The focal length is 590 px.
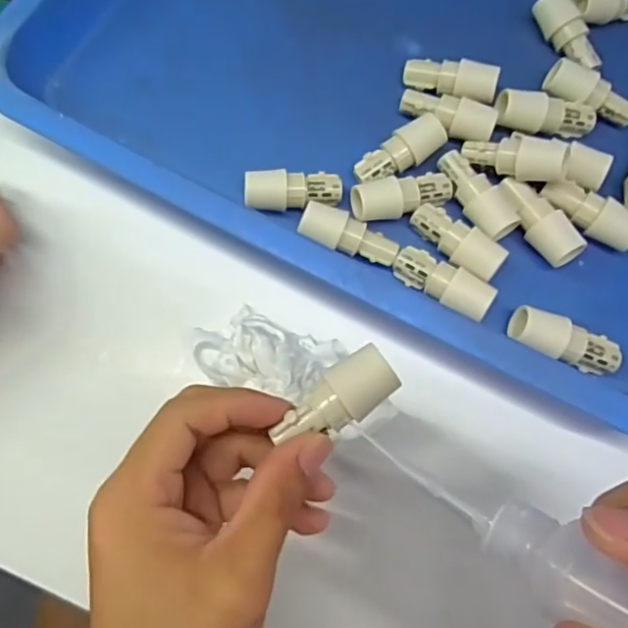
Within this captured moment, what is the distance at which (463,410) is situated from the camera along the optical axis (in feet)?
1.060

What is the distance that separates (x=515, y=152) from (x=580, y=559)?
0.700 ft

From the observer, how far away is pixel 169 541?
0.198 meters

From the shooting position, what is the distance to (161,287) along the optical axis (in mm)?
343

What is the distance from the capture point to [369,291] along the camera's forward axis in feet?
0.942

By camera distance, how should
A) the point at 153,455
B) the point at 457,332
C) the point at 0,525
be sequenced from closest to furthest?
1. the point at 153,455
2. the point at 457,332
3. the point at 0,525

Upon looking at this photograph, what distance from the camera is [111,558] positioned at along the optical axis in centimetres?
19.8

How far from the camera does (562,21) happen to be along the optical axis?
13.64 inches

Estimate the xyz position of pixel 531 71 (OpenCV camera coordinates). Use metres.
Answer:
(0.133, -0.149, 0.355)

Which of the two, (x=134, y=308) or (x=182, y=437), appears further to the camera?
(x=134, y=308)

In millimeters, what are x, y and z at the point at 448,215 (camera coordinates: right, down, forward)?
(74, -55, 324)

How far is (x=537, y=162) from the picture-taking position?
12.05 inches

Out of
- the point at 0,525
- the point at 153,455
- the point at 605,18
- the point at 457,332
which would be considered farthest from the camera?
the point at 605,18

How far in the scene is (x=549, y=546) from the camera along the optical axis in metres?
0.170

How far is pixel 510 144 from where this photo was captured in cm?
31.4

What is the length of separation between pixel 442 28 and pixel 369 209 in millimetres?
146

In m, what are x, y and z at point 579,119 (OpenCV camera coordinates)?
(0.151, -0.112, 0.334)

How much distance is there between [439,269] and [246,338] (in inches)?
4.24

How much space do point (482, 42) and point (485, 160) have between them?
0.311 feet

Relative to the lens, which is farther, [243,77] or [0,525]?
[243,77]

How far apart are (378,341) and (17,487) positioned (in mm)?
214

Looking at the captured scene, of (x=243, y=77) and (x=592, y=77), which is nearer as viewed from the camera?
(x=592, y=77)

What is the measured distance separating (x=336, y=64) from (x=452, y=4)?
0.280ft
